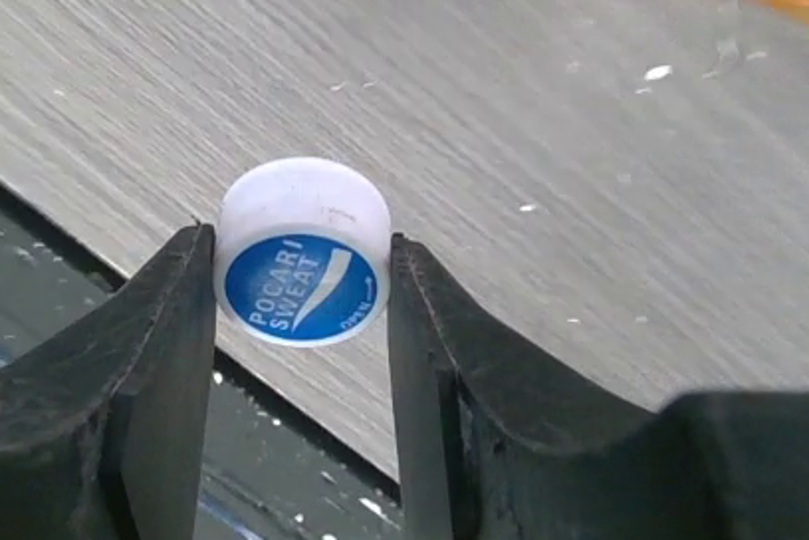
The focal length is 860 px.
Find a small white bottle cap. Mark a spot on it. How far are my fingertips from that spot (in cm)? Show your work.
Where the fingertips would meet: pixel (300, 251), depth ≈ 14.9 cm
Small white bottle cap: pixel (304, 211), depth ≈ 13.5 cm
Forward = object depth − fingertip depth = 13.5 − 14.9 = -1.4 cm
Right of the fingertips ≈ 0.1 cm
Down from the fingertips ≈ -0.8 cm
Straight-line distance = √(forward² + right² + down²) = √((-1.4)² + 0.1² + (-0.8)²) = 1.6 cm
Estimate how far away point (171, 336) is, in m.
0.10
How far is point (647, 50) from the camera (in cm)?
27.0
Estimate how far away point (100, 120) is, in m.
0.31
